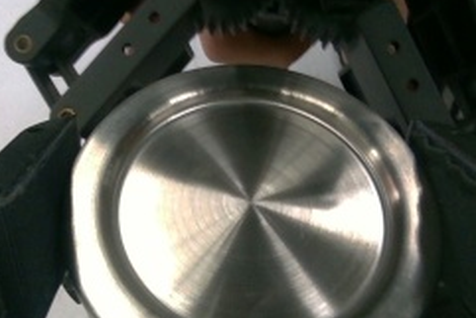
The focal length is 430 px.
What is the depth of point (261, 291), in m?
0.07
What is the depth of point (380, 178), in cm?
8.7
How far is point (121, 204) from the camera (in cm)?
8.2
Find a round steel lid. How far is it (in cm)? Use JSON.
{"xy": [253, 273], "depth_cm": 7.6}
